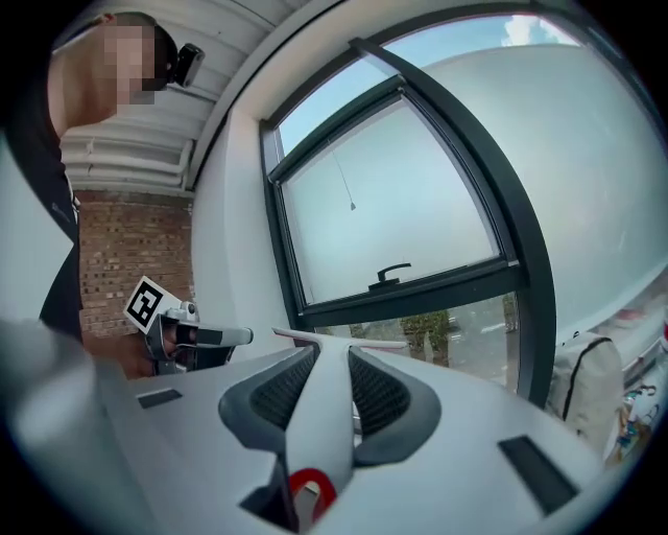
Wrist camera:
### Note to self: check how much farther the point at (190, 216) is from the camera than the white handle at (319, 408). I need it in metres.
1.189

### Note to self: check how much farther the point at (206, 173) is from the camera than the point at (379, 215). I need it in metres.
0.402

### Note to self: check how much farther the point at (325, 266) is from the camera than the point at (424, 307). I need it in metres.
0.270

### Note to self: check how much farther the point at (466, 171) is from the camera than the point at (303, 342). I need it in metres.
0.211

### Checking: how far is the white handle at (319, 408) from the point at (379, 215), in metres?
0.597

